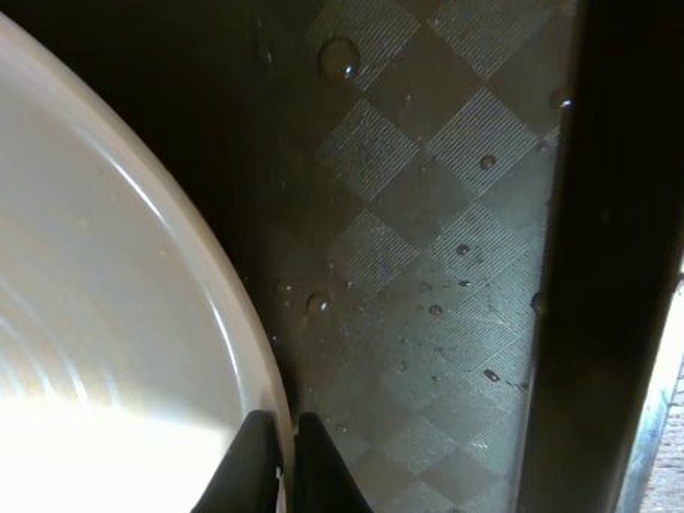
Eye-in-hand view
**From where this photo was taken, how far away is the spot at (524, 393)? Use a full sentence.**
The distance from the camera to the spot at (524, 393) is 10.0 cm.

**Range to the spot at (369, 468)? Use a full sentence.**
Measured from the camera, the spot at (369, 468) is 10.8 cm away.

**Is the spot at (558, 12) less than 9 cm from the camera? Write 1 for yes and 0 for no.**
1

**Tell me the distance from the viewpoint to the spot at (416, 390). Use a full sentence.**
From where the picture was taken, the spot at (416, 390) is about 9.9 cm away.

